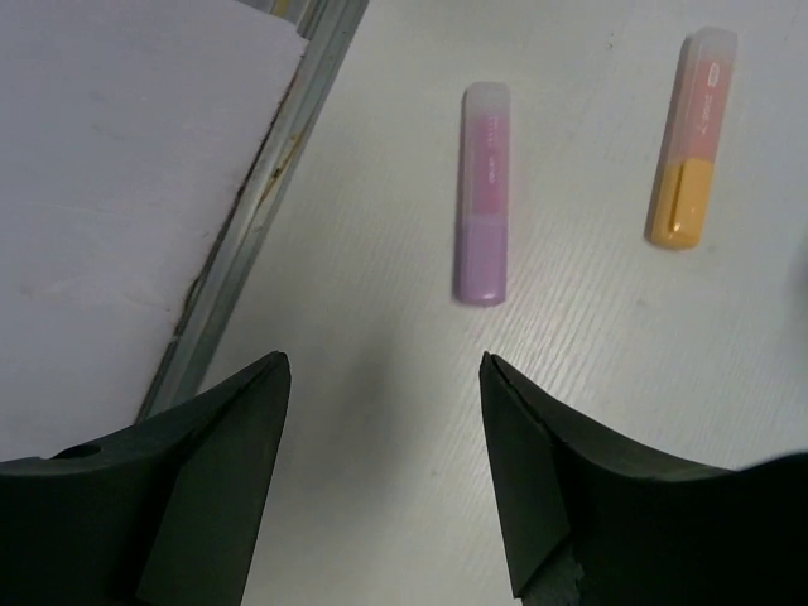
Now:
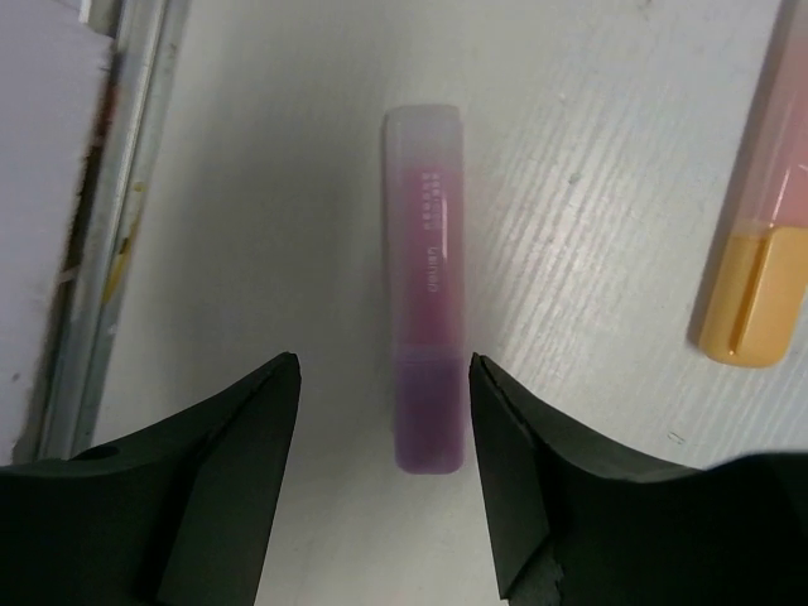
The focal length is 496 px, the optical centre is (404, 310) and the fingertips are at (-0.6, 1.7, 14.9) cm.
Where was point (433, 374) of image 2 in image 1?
[489, 233]
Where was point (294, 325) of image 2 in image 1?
[399, 211]
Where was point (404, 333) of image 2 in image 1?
[472, 209]
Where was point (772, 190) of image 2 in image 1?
[685, 139]
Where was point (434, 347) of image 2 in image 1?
[491, 216]
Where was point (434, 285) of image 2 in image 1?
[493, 179]
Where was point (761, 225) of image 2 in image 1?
[681, 158]
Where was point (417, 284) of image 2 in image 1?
[482, 178]
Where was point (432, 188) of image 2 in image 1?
[493, 125]
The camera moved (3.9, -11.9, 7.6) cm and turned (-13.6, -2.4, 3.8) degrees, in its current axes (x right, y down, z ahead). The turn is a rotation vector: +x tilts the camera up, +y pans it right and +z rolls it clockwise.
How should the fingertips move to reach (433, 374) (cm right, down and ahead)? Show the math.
Match in image 1: (489, 233)
Lens distortion: small
With the camera's turn undone = (489, 233) rotated by (13.6, 2.4, -3.8) degrees = (508, 97)
Parallax in y = 97 − 374 = -277 px
Pixels from centre = 97 − 310 = -213 px
Depth = (focal length × move down − pixels from centre × move ahead) / parallax = (496 × (-11.9) − (-213) × 7.6) / (-277) = (-5902.4 − (-1618.8)) / (-277) = -4283.6 / (-277) = 15.5 cm
Right of the camera = (x − centre x) × depth / focal length = (433 − 404) × 15.5 / 496 = 0.9 cm
Down from the camera = (y − centre y) × depth / focal length = (374 − 310) × 15.5 / 496 = 2.0 cm
From the fingertips = (right, down, depth) − fingertips = (0.9, 2.0, 15.5) − (-0.6, 1.7, 14.9) = (1.5, 0.3, 0.6) cm
Would closing now pinch that exact spot? yes
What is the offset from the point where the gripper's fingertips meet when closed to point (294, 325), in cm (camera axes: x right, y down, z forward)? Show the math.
Match in image 1: (399, 211)
Lens distortion: small
With the camera's turn undone = (399, 211) rotated by (13.6, 2.4, -3.8) degrees = (409, 80)
Parallax in y = 80 − 325 = -245 px
Pixels from centre = 80 − 310 = -230 px
Depth = (focal length × move down − pixels from centre × move ahead) / parallax = (496 × (-11.9) − (-230) × 7.6) / (-245) = (-5902.4 − (-1748)) / (-245) = -4154.4 / (-245) = 17.0 cm
Right of the camera = (x − centre x) × depth / focal length = (294 − 404) × 17.0 / 496 = -3.8 cm
Down from the camera = (y − centre y) × depth / focal length = (325 − 310) × 17.0 / 496 = 0.5 cm
From the fingertips = (right, down, depth) − fingertips = (-3.8, 0.5, 17.0) − (-0.6, 1.7, 14.9) = (-3.2, -1.2, 2.1) cm
Would closing now pinch that exact spot? no
